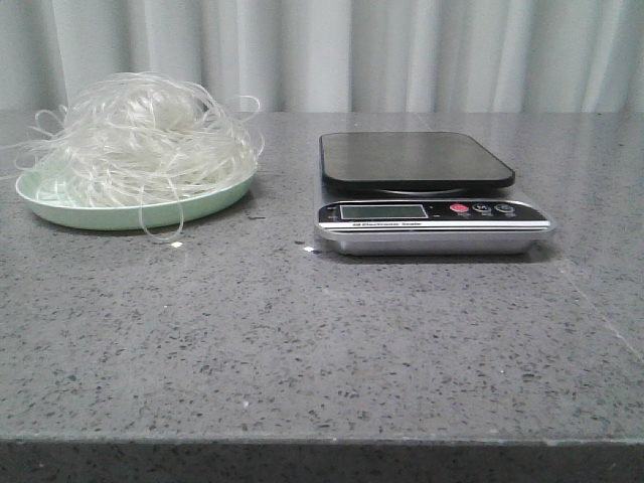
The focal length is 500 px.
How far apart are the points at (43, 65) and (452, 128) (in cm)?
68.3
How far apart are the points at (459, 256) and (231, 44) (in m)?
0.624
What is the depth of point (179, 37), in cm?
73.2
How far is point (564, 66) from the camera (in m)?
0.801
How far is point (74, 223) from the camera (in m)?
0.333
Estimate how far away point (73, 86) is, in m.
0.753
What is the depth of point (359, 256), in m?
0.300
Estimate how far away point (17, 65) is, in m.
0.767
